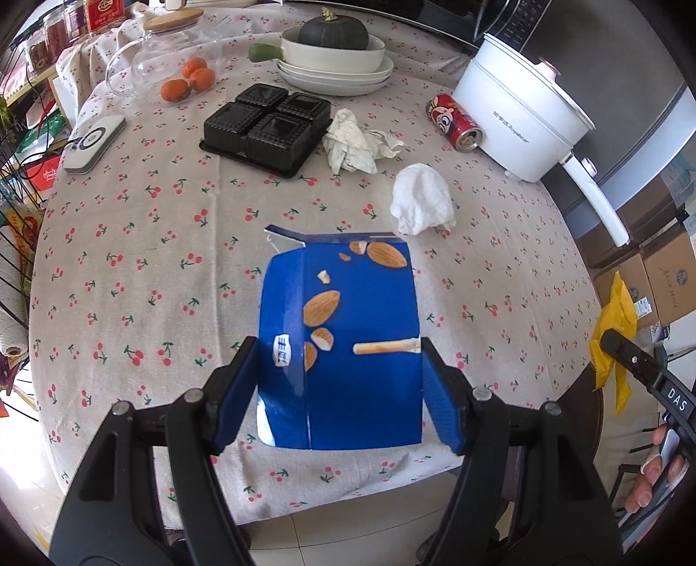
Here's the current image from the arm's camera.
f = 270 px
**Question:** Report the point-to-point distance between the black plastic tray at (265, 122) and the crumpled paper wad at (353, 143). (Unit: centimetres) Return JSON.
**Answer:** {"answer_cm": 8.7}

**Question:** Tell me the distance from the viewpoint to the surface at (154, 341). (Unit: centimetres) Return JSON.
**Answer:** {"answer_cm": 15.7}

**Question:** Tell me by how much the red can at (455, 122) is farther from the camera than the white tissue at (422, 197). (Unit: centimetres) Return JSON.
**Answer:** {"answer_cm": 7.5}

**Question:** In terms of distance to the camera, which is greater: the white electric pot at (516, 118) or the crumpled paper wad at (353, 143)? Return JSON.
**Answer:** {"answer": "white electric pot"}

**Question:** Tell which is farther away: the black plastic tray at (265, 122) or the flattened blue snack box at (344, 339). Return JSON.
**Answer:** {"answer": "black plastic tray"}

